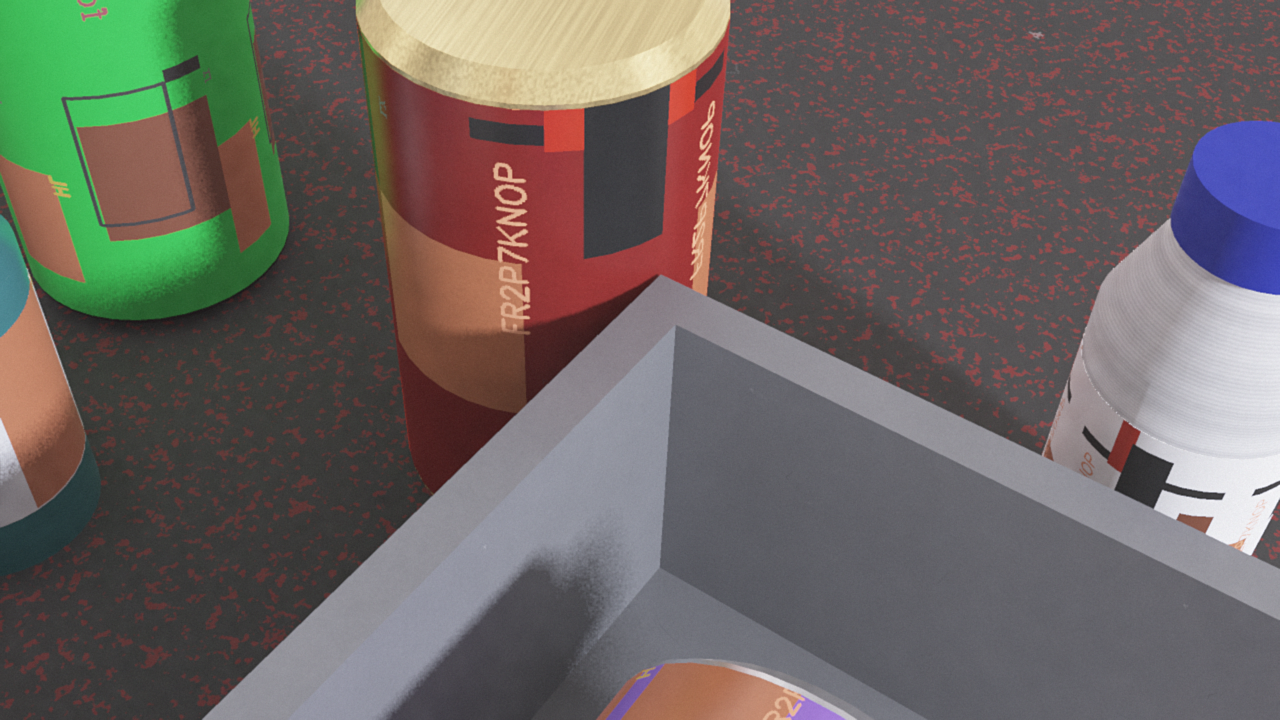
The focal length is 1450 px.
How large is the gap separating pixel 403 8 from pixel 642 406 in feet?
0.27

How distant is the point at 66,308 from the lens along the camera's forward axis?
0.37 m

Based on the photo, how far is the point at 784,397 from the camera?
0.26m

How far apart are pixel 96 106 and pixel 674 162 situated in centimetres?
13.8

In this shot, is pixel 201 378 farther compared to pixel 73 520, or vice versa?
pixel 201 378

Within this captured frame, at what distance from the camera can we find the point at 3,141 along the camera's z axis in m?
0.33

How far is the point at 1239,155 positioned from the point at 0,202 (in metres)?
0.31

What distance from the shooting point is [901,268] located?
388 millimetres

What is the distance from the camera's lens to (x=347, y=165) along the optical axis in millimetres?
412

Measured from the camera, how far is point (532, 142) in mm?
239

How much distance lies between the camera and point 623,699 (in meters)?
0.22

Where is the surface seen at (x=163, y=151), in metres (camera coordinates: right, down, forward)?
(-0.107, -0.047, 0.327)

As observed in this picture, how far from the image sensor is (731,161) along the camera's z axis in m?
0.42

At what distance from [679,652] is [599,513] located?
0.147 feet

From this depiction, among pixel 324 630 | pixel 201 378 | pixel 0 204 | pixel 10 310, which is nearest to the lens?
pixel 324 630

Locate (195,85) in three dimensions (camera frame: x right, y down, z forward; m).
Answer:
(-0.099, -0.061, 0.323)

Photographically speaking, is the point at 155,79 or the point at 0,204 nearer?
the point at 155,79
